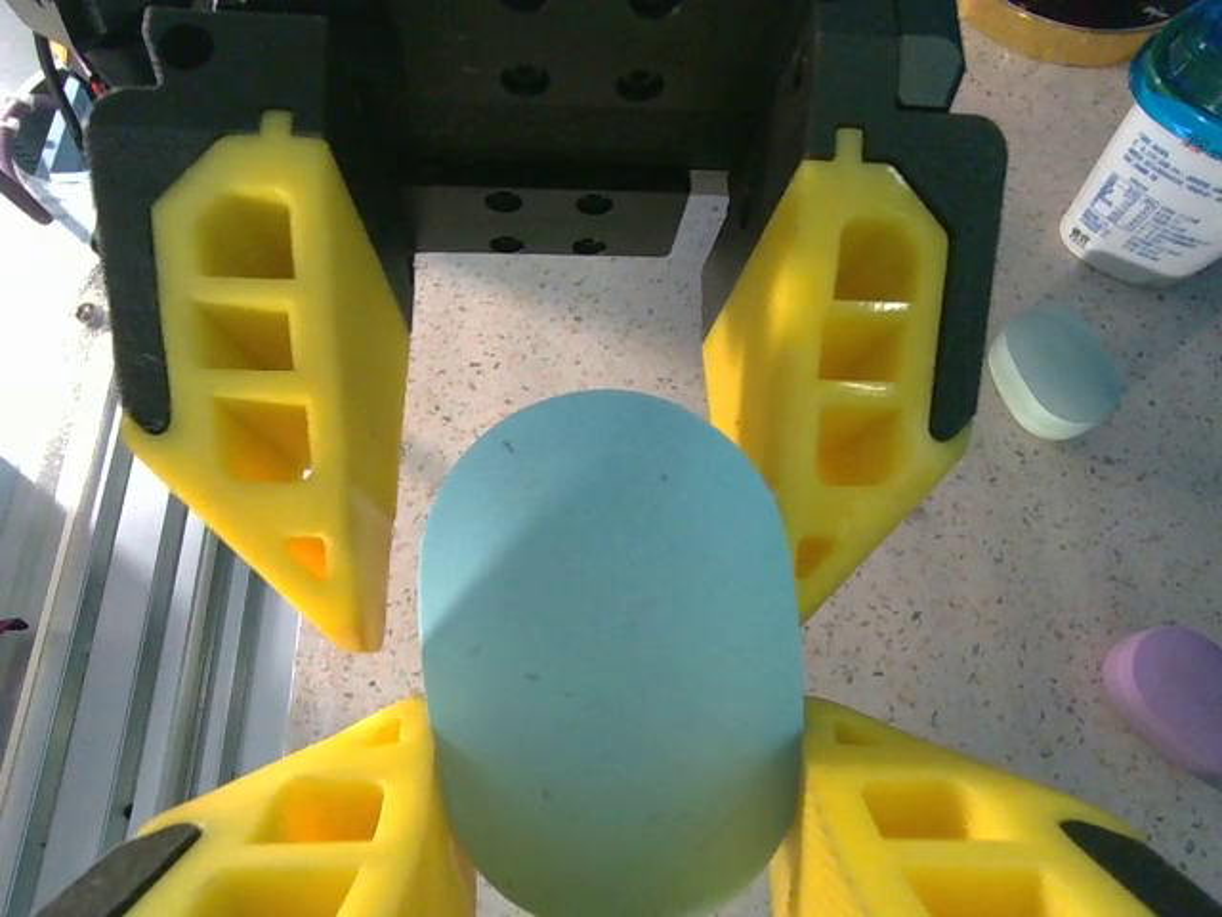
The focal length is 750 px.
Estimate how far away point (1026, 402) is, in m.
0.322
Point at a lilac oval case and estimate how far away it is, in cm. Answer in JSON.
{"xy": [1159, 673], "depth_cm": 27.2}
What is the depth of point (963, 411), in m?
0.098
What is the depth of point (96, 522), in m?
0.325
